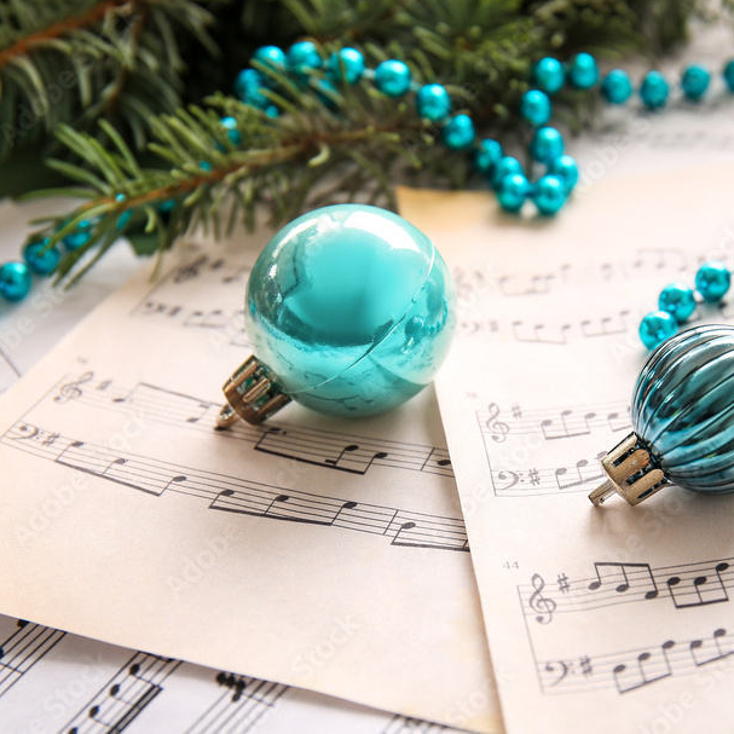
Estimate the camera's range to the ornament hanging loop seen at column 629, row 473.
Approx. 260 millimeters.

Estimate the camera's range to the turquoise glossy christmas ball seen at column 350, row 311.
Approx. 260 millimeters.

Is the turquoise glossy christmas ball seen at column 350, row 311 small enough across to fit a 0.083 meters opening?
Yes.

